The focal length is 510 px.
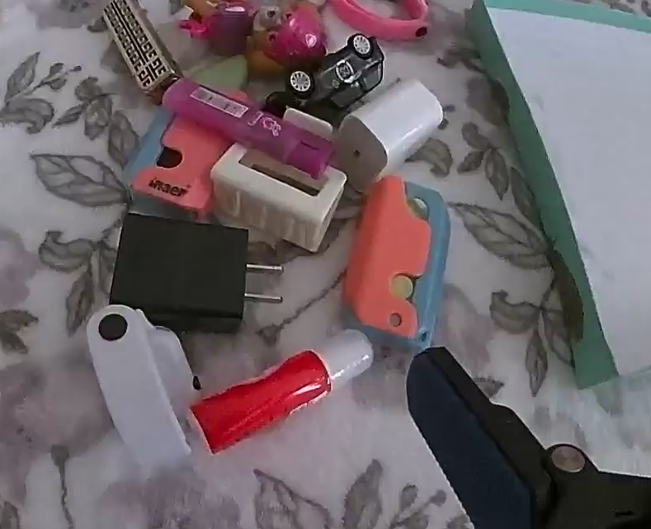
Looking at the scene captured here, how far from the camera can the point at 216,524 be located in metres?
0.18

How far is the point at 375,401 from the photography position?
0.680 feet

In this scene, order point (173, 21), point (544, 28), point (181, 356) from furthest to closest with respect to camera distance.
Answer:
1. point (544, 28)
2. point (173, 21)
3. point (181, 356)

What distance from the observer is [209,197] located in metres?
0.21

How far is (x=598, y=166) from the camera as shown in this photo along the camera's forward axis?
10.66 inches

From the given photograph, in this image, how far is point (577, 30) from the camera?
0.30 m

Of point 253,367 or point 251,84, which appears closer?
point 253,367

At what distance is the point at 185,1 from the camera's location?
24.3 cm

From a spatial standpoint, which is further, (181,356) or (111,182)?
(111,182)

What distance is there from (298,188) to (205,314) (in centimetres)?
6.3

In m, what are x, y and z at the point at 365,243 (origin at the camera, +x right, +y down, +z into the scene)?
(0.017, -0.009, 0.211)

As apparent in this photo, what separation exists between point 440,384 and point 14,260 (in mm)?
195

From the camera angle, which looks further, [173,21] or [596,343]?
[173,21]

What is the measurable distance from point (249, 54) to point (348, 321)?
0.485ft

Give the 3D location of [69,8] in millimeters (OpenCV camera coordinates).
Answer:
(-156, -163, 260)

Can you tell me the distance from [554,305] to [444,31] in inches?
7.02

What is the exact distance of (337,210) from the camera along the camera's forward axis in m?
0.24

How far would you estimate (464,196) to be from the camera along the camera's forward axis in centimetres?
25.1

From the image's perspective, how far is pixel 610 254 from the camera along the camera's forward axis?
25.0cm

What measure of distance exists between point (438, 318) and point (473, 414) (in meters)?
0.14

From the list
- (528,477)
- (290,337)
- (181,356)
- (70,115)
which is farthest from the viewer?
(70,115)

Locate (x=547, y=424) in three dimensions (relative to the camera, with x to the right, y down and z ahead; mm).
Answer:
(108, 75, 215)

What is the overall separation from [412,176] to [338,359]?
104 mm
